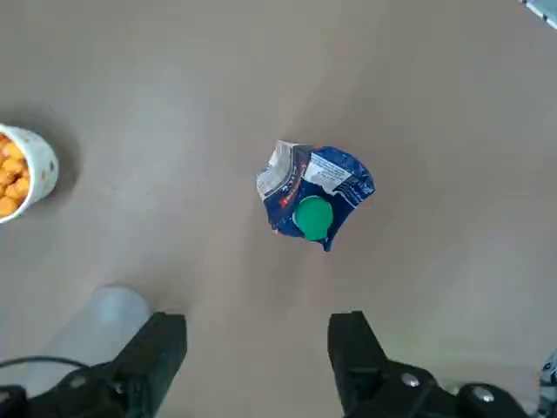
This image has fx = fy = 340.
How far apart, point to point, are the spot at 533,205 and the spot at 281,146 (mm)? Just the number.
411
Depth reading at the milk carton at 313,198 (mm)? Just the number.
284
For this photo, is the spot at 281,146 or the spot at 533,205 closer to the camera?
spot at 281,146
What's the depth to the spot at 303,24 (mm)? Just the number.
422
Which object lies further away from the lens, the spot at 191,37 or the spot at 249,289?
spot at 249,289
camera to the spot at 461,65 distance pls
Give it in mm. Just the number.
459
